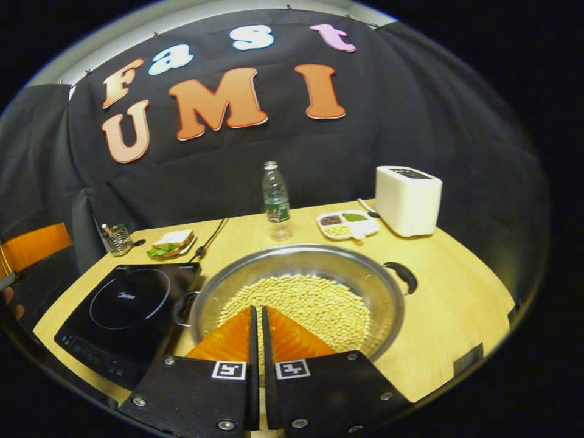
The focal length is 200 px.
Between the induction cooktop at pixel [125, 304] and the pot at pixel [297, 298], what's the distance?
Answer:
30.2 centimetres.
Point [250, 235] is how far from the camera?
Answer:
54.2 centimetres.
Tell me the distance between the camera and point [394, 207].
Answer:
42.5 centimetres.
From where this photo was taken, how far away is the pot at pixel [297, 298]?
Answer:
28.1 centimetres.
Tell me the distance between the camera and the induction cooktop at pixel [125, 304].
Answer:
21.2 centimetres.
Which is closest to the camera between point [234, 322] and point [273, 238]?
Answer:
Point [234, 322].
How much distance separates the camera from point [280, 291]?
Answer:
29.6 centimetres.
